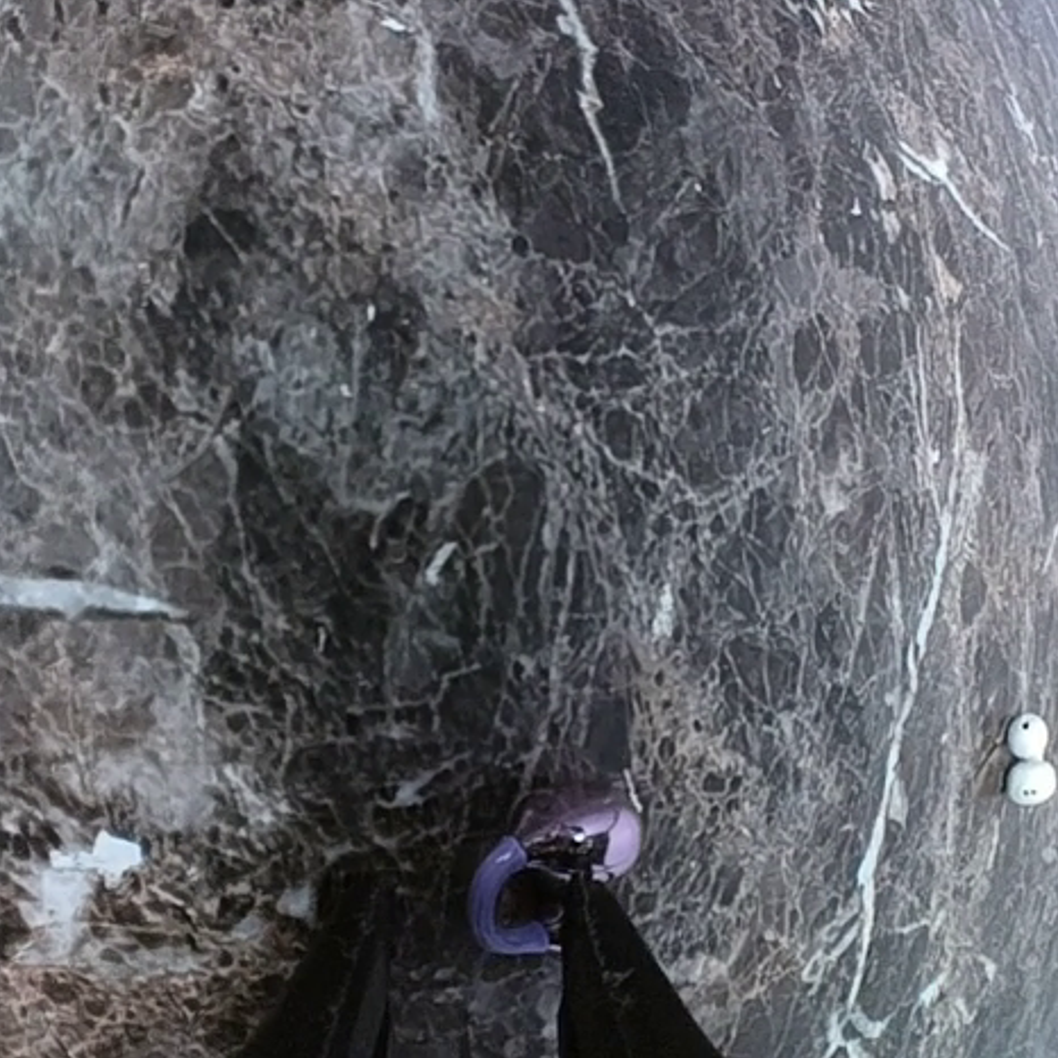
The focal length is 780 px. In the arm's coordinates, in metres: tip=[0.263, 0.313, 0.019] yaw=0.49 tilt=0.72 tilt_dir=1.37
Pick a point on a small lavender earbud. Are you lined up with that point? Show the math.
Small lavender earbud: pixel (552, 850)
Spot straight below the gripper: (451, 898)
Gap right in the picture ≈ 0.014 m
Gap up in the picture ≈ 0.006 m
Picture right, in the arm's axes = (cos(yaw), sin(yaw)) = (cos(0.49), sin(0.49)) = (0.882, 0.471)
Picture up, in the arm's axes = (-sin(yaw), cos(yaw)) = (-0.471, 0.882)
Move = gap right × picture right + gap up × picture up = 0.014 × (0.882, 0.471) + 0.006 × (-0.471, 0.882) = (0.010, 0.012) m
Goal = tip + move = (0.263, 0.313) + (0.010, 0.012) = (0.273, 0.325) m
Distance to move = √(0.010² + 0.012²) = 0.016 m
Lined up (within 0.02 m)? 0.016 < 0.02, so yes
